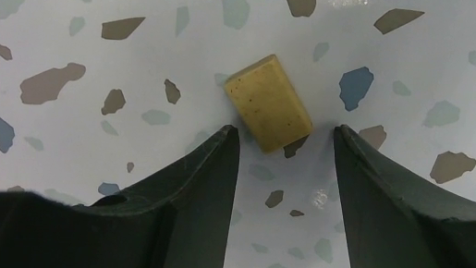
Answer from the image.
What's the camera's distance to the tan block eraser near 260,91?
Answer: 13.4 cm
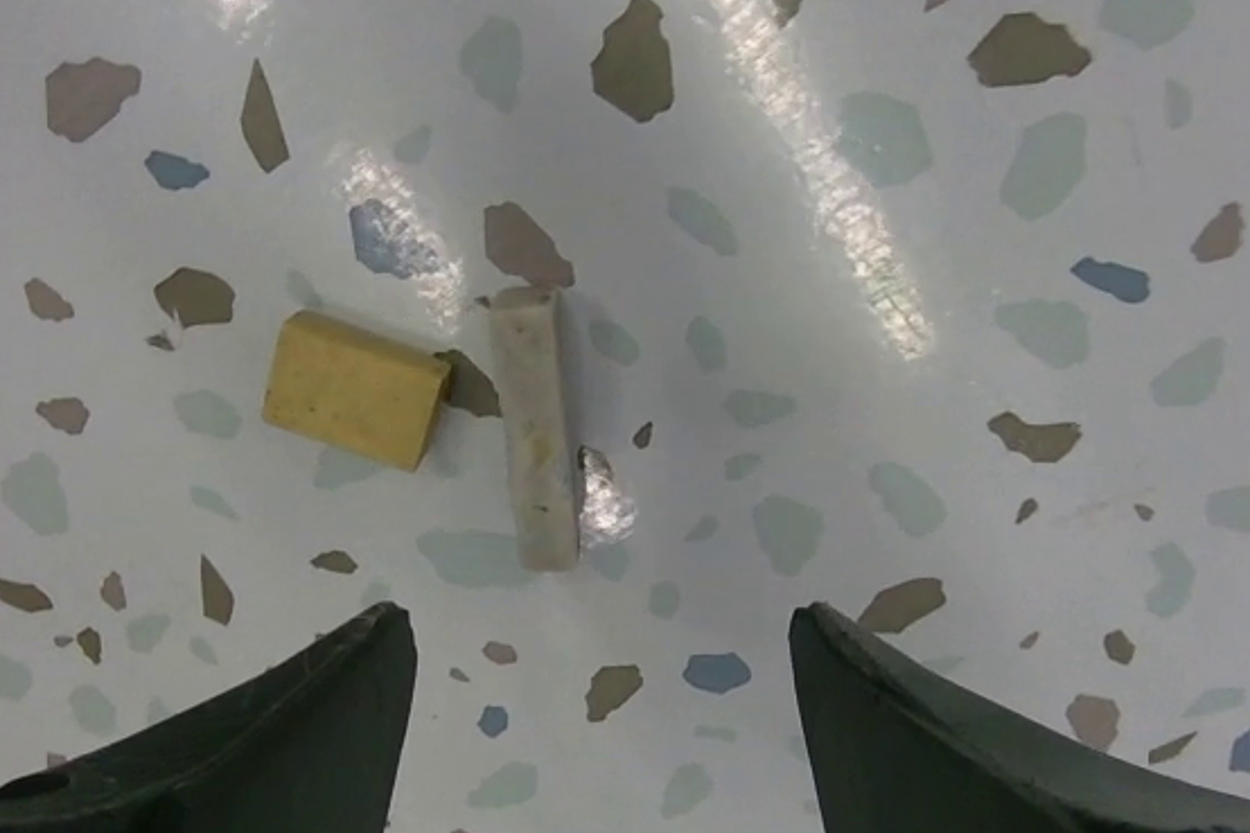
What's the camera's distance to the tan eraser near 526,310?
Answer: 15.8 cm
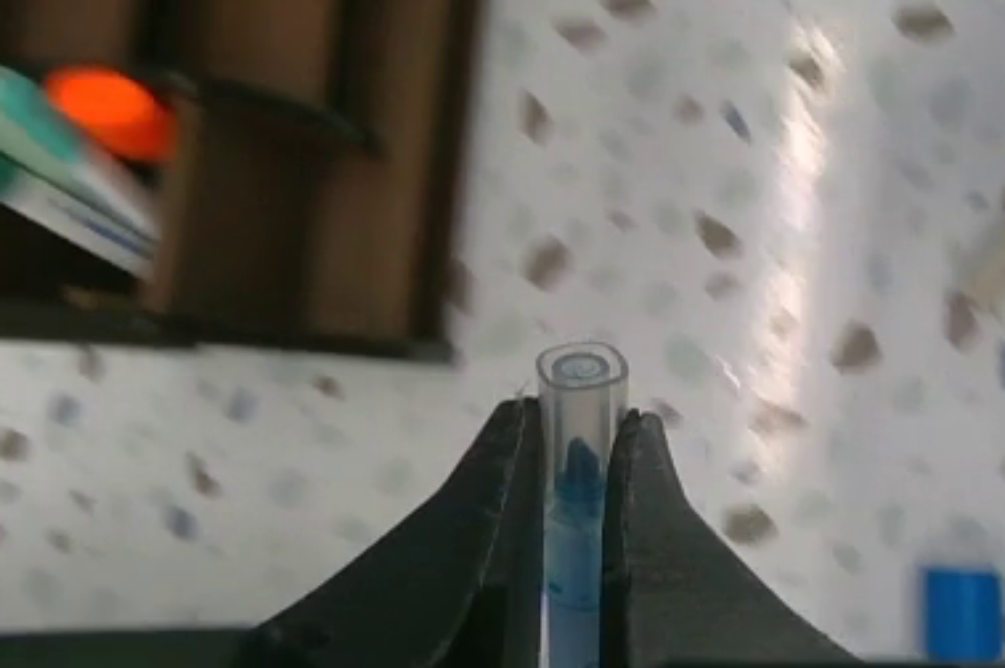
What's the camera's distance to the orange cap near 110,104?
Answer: 30.4 cm
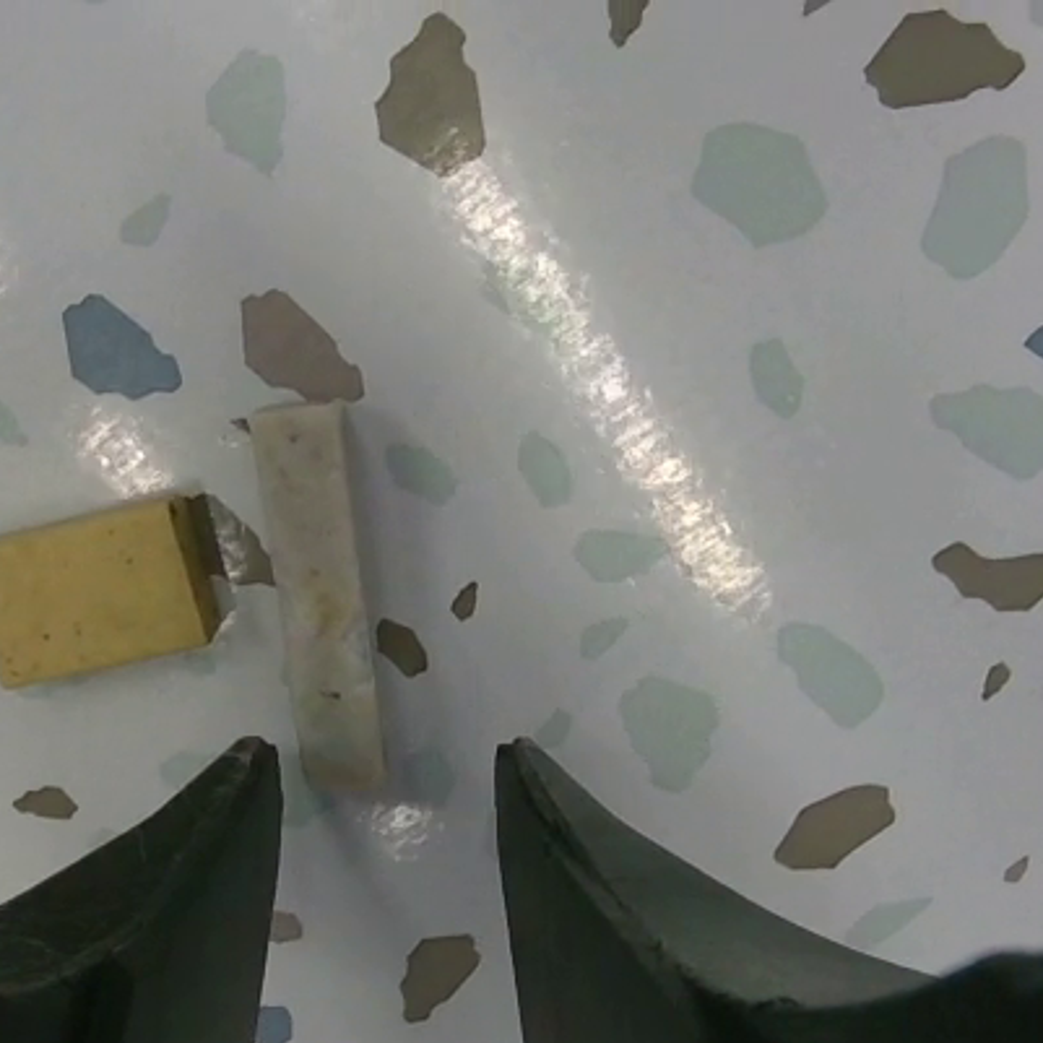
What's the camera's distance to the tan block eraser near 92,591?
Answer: 14.6 cm
